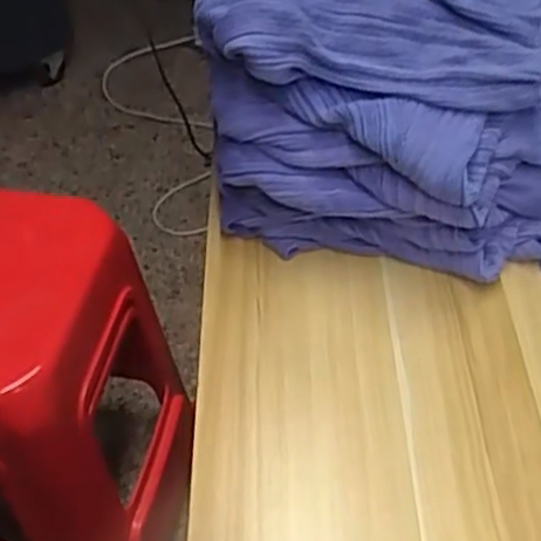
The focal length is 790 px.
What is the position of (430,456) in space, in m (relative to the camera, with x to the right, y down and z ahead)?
(0.101, 0.117, 0.489)

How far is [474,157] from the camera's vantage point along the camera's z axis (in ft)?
1.77

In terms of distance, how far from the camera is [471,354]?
54.5cm

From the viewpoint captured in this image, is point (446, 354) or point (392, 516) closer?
point (392, 516)

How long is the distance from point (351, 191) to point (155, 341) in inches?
22.22

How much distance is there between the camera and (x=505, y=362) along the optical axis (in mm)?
540

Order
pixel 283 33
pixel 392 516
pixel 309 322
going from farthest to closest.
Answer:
pixel 309 322 > pixel 283 33 > pixel 392 516

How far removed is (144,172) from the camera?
69.43 inches

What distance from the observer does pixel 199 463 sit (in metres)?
0.50

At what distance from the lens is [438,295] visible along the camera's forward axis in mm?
590

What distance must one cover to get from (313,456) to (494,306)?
0.18 meters

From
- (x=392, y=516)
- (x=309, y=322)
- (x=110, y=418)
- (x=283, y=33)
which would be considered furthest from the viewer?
(x=110, y=418)

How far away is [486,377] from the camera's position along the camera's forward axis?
53.2cm

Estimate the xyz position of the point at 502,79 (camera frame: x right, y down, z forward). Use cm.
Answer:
(16.0, -13.2, 54.8)

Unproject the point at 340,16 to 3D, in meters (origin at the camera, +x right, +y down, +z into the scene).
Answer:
(0.047, -0.169, 0.537)

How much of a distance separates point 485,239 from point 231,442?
0.24 meters

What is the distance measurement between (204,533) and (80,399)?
0.38 metres

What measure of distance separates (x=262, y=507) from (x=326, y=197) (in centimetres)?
22.1

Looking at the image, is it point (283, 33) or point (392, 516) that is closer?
point (392, 516)

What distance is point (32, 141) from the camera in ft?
6.02

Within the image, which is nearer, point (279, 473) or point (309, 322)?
point (279, 473)

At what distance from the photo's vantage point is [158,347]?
107.5 centimetres

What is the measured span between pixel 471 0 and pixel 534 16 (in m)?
0.05
